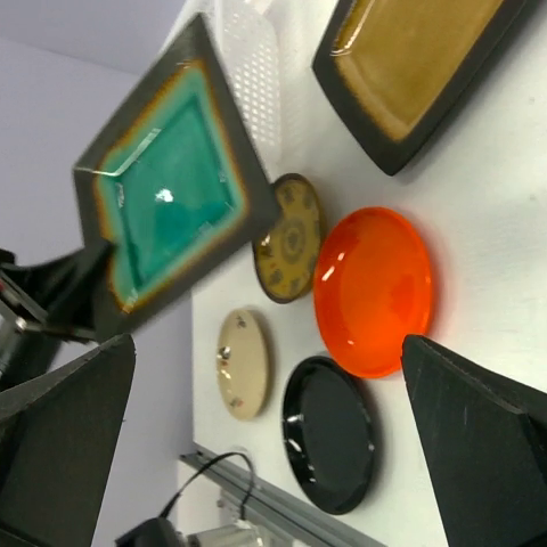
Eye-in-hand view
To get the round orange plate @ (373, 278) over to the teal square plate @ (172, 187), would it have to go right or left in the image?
left

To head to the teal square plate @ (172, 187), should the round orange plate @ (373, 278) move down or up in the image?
up

